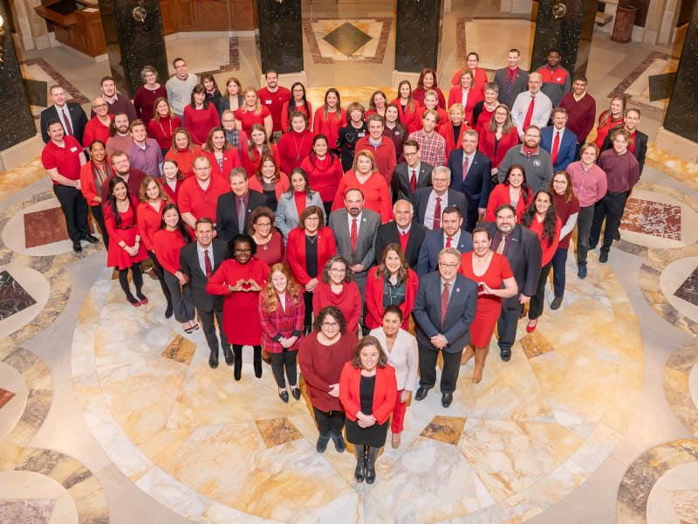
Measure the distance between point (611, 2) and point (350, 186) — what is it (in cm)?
1027

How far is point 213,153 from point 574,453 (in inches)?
172

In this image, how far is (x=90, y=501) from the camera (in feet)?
16.7

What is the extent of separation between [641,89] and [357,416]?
378 inches

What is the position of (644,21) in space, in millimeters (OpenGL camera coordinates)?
(5875, 4782, -13547)

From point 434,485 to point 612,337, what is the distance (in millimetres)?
2514

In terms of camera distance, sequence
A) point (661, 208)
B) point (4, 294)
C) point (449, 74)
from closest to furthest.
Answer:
point (4, 294) < point (661, 208) < point (449, 74)

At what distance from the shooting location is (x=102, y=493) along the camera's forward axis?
16.9 feet

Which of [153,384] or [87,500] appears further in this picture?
[153,384]

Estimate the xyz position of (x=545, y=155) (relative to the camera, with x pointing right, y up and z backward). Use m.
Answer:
(1.91, 1.03, -6.61)

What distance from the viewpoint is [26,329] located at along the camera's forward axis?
6793mm

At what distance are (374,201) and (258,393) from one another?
202 cm

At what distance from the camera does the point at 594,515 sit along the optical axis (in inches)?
194

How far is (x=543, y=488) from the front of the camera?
509cm

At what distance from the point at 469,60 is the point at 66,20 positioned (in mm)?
8846

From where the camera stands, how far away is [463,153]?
6699 mm

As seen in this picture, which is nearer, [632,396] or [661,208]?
[632,396]

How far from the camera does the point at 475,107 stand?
8.12 meters

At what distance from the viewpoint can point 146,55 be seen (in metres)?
10.3

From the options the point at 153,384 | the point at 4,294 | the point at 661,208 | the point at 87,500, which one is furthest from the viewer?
the point at 661,208

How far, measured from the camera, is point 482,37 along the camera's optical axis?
46.1ft

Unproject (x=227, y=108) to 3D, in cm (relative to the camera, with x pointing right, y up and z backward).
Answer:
(-144, 181, -806)
